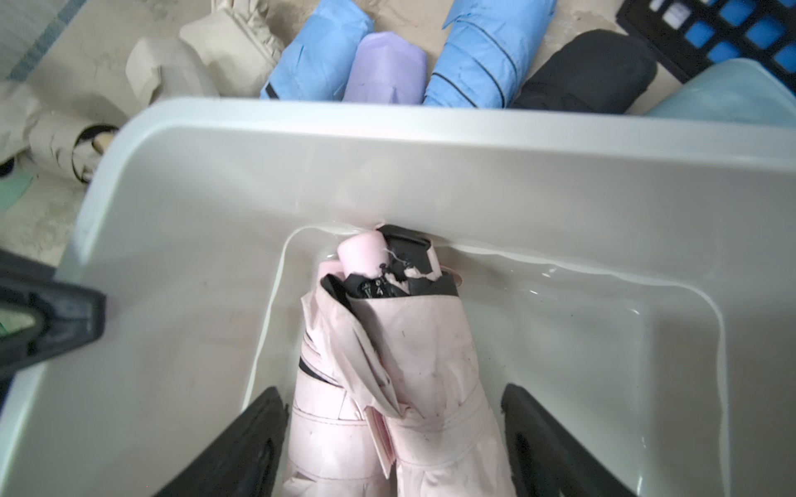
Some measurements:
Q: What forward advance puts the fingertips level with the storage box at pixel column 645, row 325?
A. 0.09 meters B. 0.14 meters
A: A
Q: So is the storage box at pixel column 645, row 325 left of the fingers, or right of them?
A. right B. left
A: A
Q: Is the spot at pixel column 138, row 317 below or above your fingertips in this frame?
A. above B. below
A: A
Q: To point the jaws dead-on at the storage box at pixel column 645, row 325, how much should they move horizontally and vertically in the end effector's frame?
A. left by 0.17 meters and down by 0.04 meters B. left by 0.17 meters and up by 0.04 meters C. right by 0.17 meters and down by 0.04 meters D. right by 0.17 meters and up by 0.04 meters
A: C
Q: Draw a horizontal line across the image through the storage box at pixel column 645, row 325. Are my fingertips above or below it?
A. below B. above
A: A
